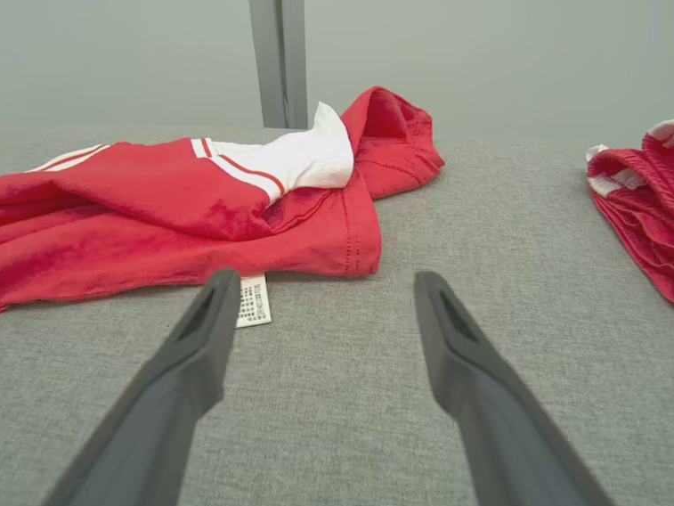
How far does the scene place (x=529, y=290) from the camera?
0.766 feet

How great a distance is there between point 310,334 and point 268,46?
0.571 metres

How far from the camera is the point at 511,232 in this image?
0.894 ft

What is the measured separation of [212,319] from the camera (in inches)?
3.47

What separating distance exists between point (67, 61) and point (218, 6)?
28.2cm

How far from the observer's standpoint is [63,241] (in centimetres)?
23.3

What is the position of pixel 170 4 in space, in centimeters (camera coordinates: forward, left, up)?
(62.1, 24.4, 36.6)

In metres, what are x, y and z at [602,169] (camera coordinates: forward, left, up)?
(0.304, -0.179, 0.056)

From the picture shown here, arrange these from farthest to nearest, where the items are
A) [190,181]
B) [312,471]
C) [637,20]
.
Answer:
[637,20] > [190,181] > [312,471]

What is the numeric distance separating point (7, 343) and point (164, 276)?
80mm

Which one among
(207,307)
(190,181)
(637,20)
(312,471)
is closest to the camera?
(207,307)

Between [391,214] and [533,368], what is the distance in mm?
126

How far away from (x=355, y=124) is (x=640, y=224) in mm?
187

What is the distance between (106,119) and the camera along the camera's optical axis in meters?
0.741

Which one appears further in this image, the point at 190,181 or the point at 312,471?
the point at 190,181

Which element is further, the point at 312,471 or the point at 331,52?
the point at 331,52

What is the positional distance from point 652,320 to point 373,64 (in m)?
0.541

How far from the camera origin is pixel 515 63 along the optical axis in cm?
63.2

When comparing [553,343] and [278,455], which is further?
[553,343]

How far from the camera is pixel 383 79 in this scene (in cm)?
66.2

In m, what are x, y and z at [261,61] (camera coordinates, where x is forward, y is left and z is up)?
(0.665, 0.116, 0.296)

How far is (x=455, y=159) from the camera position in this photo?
35.2 centimetres

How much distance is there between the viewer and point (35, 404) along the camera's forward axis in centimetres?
17.9
